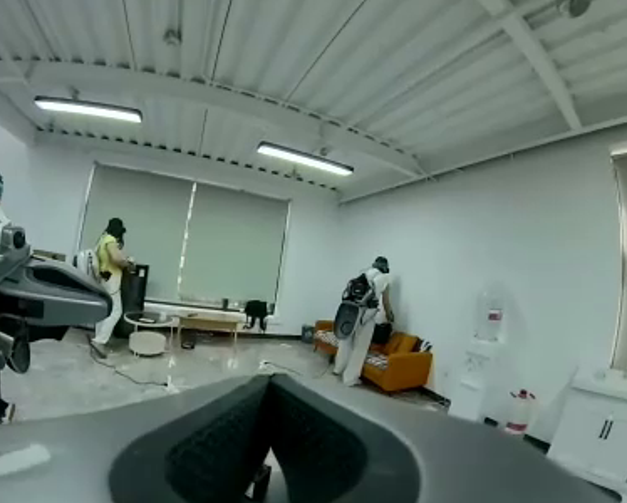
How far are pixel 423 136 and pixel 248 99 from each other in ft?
6.733

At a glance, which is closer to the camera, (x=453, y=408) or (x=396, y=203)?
(x=453, y=408)

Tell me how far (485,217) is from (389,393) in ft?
7.884

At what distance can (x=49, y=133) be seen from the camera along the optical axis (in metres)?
2.757

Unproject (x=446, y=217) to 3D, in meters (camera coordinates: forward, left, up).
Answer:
(3.271, -1.788, 0.447)

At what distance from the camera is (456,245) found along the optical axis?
3.089m

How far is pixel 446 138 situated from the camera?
279.4cm

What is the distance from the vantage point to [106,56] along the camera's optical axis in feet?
5.004

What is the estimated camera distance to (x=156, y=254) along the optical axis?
12.790 ft

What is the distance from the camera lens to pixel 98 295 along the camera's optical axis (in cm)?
20.1

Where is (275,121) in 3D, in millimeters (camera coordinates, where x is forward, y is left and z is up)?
(2469, 367, 1370)

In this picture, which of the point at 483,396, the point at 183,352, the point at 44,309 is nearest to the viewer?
the point at 44,309

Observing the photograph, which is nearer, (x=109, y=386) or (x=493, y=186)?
(x=109, y=386)

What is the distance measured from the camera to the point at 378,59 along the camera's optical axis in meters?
1.764

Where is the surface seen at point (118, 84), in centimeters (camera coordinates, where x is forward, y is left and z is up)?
(174.7, 184.5, 165.8)

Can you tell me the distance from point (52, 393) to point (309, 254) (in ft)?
14.697

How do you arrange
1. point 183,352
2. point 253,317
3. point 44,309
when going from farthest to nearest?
point 253,317, point 183,352, point 44,309

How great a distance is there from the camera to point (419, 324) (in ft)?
11.139

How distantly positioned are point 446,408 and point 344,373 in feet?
4.375

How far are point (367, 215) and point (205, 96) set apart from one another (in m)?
3.396

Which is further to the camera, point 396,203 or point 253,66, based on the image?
point 396,203

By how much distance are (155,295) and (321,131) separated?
3.784m

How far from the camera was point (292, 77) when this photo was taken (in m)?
2.057
